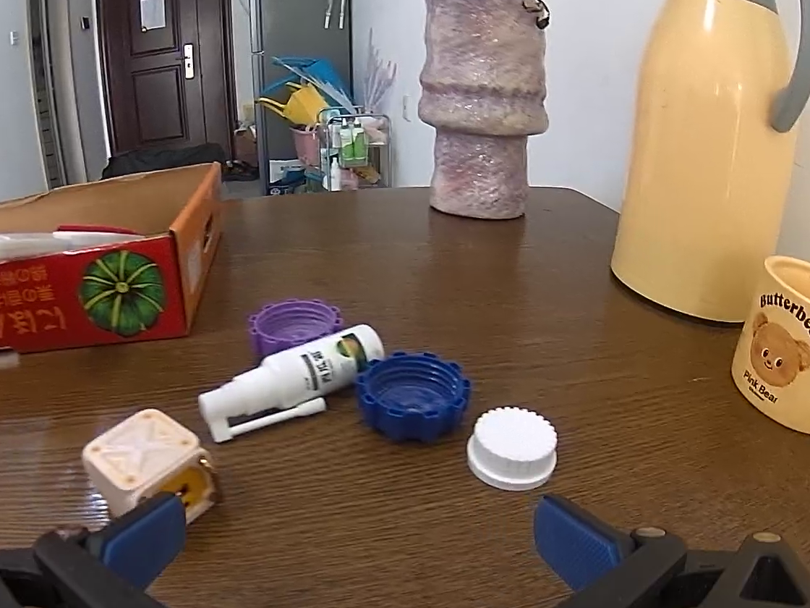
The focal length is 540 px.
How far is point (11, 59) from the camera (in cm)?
223.8
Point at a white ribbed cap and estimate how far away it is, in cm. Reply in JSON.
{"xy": [510, 444], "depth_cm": 22.3}
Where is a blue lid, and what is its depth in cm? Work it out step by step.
Location: (406, 395)
Edge pixels: (357, 395), (468, 398)
Apparent size = √((468 − 357)² + (398 − 395)²) = 111 px
True size ≈ 5.1 cm
Distance = focal length × true size ÷ apparent size = 540 × 5.1 ÷ 111 = 24.8 cm
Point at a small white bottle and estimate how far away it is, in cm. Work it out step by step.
Location: (289, 382)
Edge pixels: (202, 415), (384, 352)
Apparent size = √((384 − 202)² + (415 − 352)²) = 193 px
True size ≈ 9.7 cm
Distance = focal length × true size ÷ apparent size = 540 × 9.7 ÷ 193 = 27.1 cm
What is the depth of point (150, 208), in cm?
49.1
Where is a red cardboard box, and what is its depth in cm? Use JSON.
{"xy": [137, 290], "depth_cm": 30.9}
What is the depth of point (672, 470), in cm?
22.4
